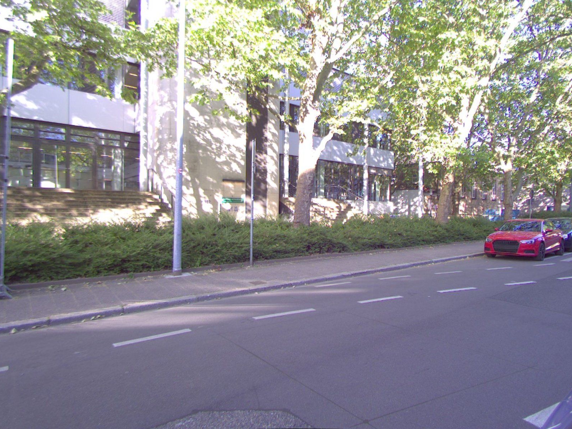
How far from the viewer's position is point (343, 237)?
1238 cm

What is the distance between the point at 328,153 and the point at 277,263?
20.5 metres

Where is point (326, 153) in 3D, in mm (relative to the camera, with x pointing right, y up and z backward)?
(3278, 4751, -28689)

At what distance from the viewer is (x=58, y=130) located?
20.0 metres

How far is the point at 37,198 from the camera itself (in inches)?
518

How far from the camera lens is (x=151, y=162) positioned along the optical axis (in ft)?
57.1

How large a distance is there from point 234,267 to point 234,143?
10.4 m

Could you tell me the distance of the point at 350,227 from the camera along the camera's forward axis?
1330 cm

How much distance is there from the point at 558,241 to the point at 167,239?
44.8ft

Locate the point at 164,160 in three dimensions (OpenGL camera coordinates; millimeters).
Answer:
(-5641, 2424, -16759)

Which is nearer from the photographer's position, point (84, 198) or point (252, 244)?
point (252, 244)

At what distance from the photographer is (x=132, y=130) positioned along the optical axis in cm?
1982

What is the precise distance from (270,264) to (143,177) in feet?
31.9

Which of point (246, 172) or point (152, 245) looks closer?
point (152, 245)

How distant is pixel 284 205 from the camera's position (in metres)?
21.0

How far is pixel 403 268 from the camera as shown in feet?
33.1

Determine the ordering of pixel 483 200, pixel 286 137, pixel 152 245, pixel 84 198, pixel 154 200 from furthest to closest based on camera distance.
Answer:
1. pixel 483 200
2. pixel 286 137
3. pixel 154 200
4. pixel 84 198
5. pixel 152 245

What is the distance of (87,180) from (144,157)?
8053 mm

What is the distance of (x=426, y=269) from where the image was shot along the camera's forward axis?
977cm

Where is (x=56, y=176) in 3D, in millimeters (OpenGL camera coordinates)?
(-11333, 1813, -18020)

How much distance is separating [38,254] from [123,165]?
14768 millimetres

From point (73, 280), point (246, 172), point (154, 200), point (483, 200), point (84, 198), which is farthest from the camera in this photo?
point (483, 200)

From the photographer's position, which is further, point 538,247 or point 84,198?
point 84,198
